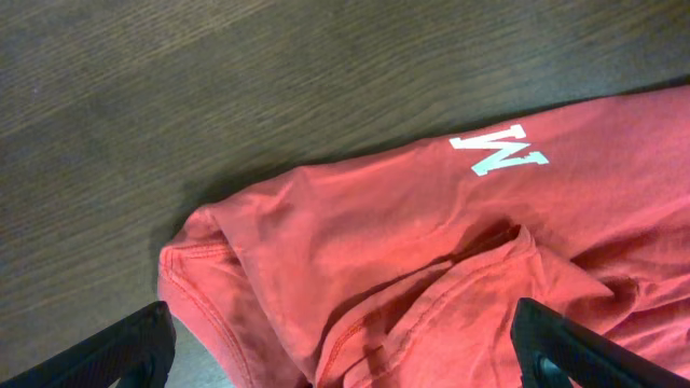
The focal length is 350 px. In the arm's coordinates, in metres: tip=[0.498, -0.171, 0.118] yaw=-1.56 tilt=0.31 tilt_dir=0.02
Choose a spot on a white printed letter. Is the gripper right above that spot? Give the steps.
White printed letter: at (501, 147)
Spot straight below the gripper: (344, 225)
Error right in the picture ≈ 0.089 m
Error up in the picture ≈ 0.047 m
Picture right, in the arm's axes = (cos(yaw), sin(yaw)) = (cos(-1.56), sin(-1.56)) = (0.011, -1.000)
Picture up, in the arm's axes = (-sin(yaw), cos(yaw)) = (1.000, 0.011)
Move = error right × picture right + error up × picture up = 0.089 × (0.011, -1.000) + 0.047 × (1.000, 0.011) = (0.048, -0.088) m
New position = tip + move = (0.498, -0.171) + (0.048, -0.088) = (0.546, -0.259) m
Distance to move = √(0.048² + (-0.088)²) = 0.100 m
Lined up (within 0.02 m)? 0.100 ≥ 0.02, so no
